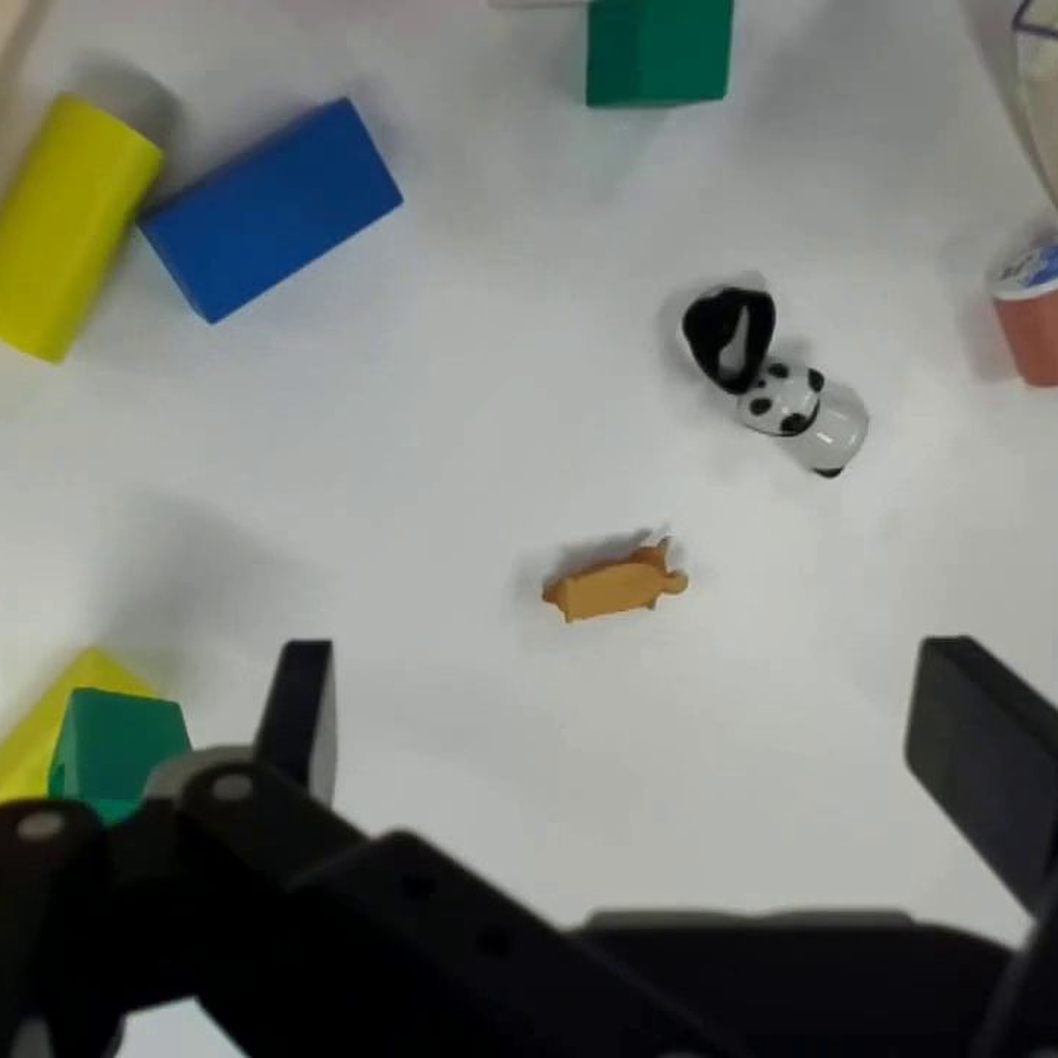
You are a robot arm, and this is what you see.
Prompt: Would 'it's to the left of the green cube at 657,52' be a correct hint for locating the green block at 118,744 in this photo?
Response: Yes.

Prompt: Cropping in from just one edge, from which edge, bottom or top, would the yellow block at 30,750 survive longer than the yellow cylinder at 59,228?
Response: Top.

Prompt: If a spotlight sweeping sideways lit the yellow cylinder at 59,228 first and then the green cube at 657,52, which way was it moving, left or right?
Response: Right.

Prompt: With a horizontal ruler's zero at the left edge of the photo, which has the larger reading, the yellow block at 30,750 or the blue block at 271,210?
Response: The blue block.

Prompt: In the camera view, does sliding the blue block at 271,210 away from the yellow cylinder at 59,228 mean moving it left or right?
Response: Right.

